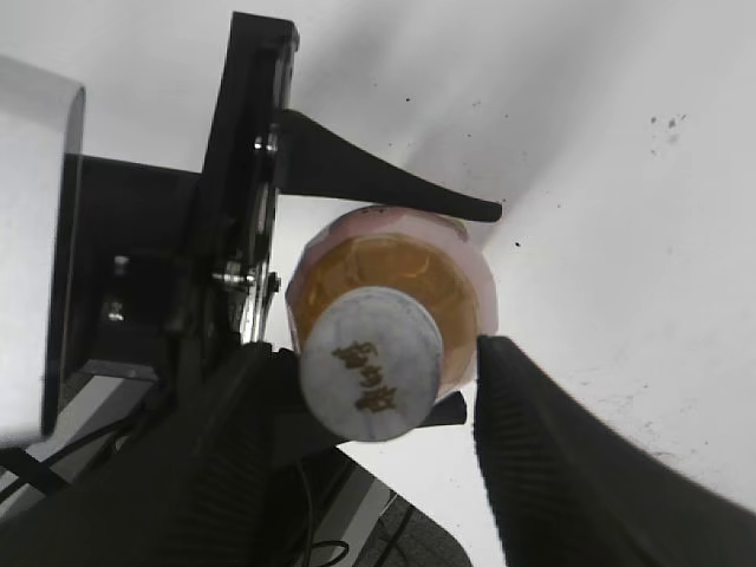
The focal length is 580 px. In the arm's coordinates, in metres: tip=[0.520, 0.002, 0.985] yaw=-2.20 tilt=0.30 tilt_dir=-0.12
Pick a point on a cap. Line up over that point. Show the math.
Cap: pixel (369, 365)
Going straight down, the gripper lands at: (375, 383)
Offset right in the image ≈ -0.001 m
Offset up in the image ≈ 0.006 m
Image right, in the arm's axes = (cos(yaw), sin(yaw)) = (cos(-2.20), sin(-2.20)) = (-0.589, -0.808)
Image up, in the arm's axes = (-sin(yaw), cos(yaw)) = (0.808, -0.589)
Move = offset right × image right + offset up × image up = -0.001 × (-0.589, -0.808) + 0.006 × (0.808, -0.589) = (0.005, -0.003) m
Target = tip + move = (0.520, 0.002) + (0.005, -0.003) = (0.525, -0.001) m
Distance to move = √(0.005² + (-0.003)²) = 0.006 m
Lined up already (within 0.02 m)? 0.006 < 0.02, so yes
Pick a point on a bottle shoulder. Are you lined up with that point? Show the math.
Bottle shoulder: pixel (402, 266)
Going straight down, the gripper lands at: (375, 383)
Offset right in the image ≈ 0.003 m
Offset up in the image ≈ 0.020 m
Image right, in the arm's axes = (cos(yaw), sin(yaw)) = (cos(-2.20), sin(-2.20)) = (-0.589, -0.808)
Image up, in the arm's axes = (-sin(yaw), cos(yaw)) = (0.808, -0.589)
Move = offset right × image right + offset up × image up = 0.003 × (-0.589, -0.808) + 0.020 × (0.808, -0.589) = (0.014, -0.014) m
Target = tip + move = (0.520, 0.002) + (0.014, -0.014) = (0.534, -0.012) m
Distance to move = √(0.014² + (-0.014)²) = 0.01980 m
Lined up (within 0.02 m)? 0.01980 < 0.02, so yes
